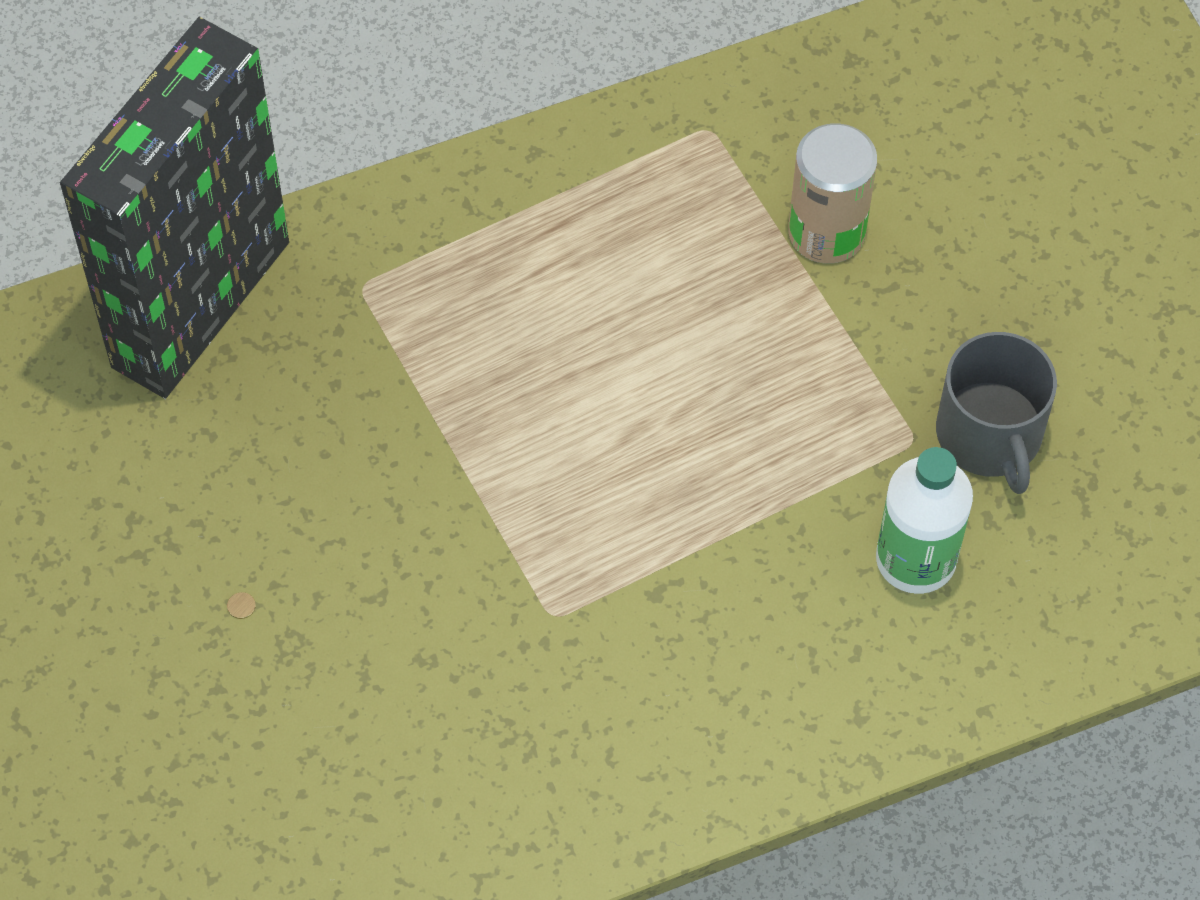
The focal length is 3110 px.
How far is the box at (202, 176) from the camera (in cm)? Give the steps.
Real span ≈ 22.0 cm
Edges: (96, 311), (265, 97)
Span in pixels = sqrt((265 - 96)^2 + (311 - 97)^2) = 273 px
Depth = focal length * real span / span in pixels = 3110 * 22.0 / 273 = 250.6 cm
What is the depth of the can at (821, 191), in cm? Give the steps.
Real span ≈ 6.4 cm
Edges: (793, 188), (870, 198)
Span in pixels = sqrt((870 - 793)^2 + (198 - 188)^2) = 78 px
Depth = focal length * real span / span in pixels = 3110 * 6.4 / 78 = 255.2 cm
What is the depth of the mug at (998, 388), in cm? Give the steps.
Real span ≈ 11.7 cm
Edges: (975, 473), (1014, 334)
Span in pixels = sqrt((1014 - 975)^2 + (473 - 334)^2) = 144 px
Depth = focal length * real span / span in pixels = 3110 * 11.7 / 144 = 252.7 cm
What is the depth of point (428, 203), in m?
2.656
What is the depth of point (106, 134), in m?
2.344
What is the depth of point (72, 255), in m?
3.487
